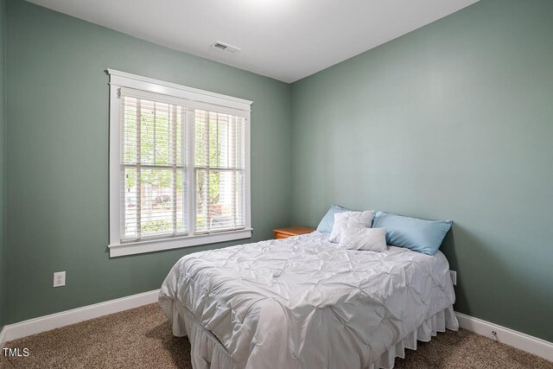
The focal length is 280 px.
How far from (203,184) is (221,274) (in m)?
1.71

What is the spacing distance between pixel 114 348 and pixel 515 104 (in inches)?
142

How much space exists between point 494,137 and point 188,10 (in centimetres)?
278

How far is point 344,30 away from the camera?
2.79 m

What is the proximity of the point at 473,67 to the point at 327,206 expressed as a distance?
2074 millimetres

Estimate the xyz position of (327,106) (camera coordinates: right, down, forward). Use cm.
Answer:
(67, -102, 368)

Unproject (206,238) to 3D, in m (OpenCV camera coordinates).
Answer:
(-0.83, 0.64, 3.37)

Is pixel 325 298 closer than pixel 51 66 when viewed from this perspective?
Yes

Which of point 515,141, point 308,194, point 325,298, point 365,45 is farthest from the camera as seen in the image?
point 308,194

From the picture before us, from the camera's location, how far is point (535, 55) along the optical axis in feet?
6.86

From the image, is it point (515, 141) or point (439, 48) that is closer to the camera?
point (515, 141)

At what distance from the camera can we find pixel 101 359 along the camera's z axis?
6.56 ft

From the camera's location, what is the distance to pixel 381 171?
121 inches

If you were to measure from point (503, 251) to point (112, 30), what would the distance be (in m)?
4.01

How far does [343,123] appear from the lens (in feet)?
11.5

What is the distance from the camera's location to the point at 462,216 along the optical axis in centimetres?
246

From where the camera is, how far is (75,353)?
6.79ft

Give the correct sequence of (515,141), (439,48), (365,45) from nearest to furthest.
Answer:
(515,141)
(439,48)
(365,45)

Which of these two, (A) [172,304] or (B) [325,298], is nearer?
(B) [325,298]

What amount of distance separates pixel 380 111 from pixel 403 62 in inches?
20.2

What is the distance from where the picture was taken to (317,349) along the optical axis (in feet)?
4.37

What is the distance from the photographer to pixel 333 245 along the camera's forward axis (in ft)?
8.77

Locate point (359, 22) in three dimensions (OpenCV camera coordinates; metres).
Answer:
(0.78, -1.52, 2.63)
